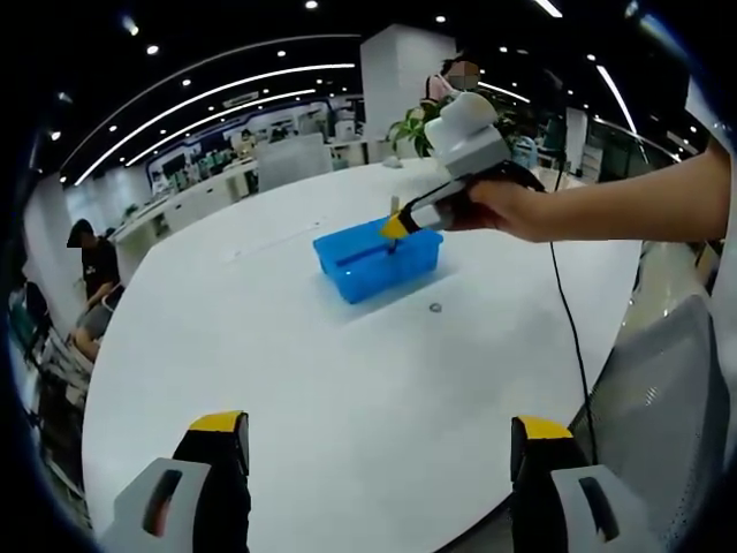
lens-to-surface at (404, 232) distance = 27.8 cm
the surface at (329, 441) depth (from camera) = 19.4 cm
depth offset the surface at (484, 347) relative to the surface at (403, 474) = 9.3 cm
